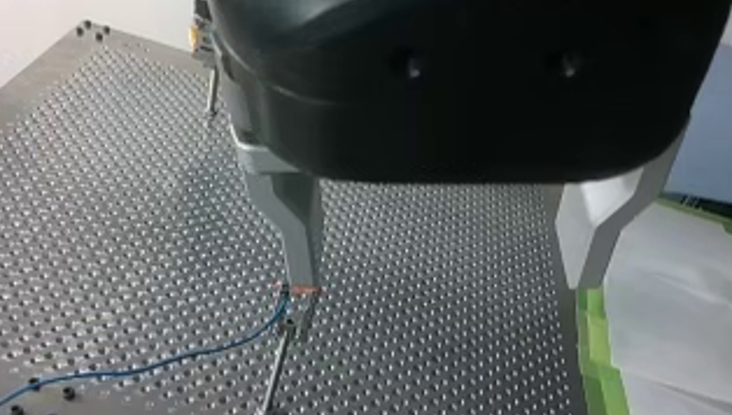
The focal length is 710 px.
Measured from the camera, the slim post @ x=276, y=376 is 62.7 centimeters away.
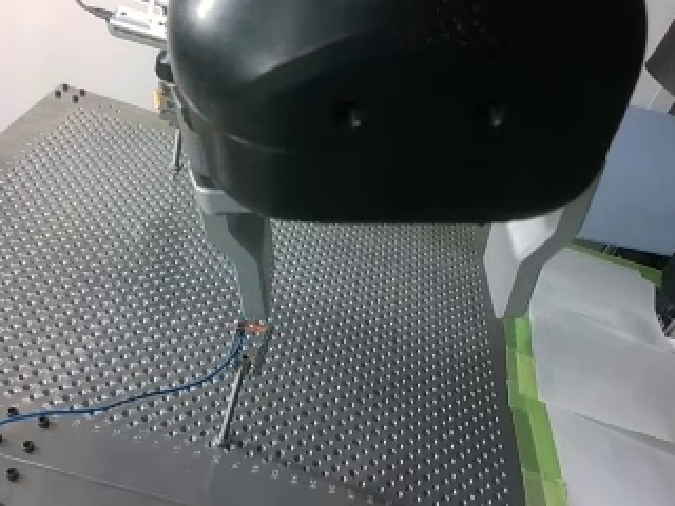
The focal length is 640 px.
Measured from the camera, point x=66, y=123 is 104.1 centimeters away.
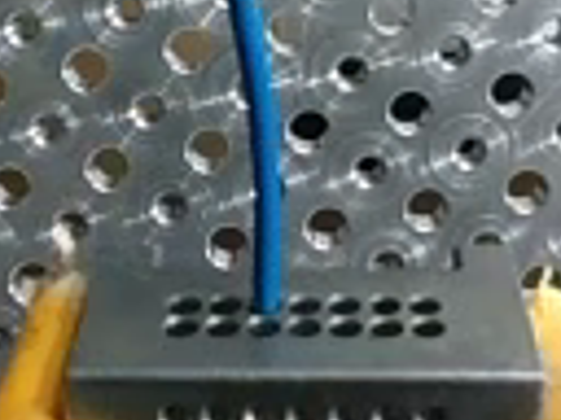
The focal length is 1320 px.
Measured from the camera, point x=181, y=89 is 25.3 centimeters away.
